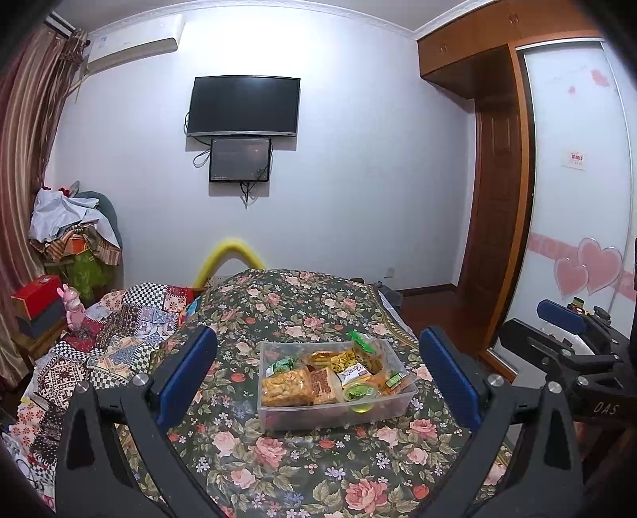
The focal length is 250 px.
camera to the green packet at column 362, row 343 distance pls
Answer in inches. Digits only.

17.4

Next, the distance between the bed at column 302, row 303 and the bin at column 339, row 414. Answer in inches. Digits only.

20.2

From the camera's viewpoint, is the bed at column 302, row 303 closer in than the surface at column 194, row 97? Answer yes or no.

yes

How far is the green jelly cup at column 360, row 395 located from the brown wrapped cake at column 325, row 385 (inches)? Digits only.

2.4

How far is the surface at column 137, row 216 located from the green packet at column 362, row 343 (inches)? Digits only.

67.2

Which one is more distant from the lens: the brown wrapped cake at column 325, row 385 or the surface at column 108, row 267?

surface at column 108, row 267

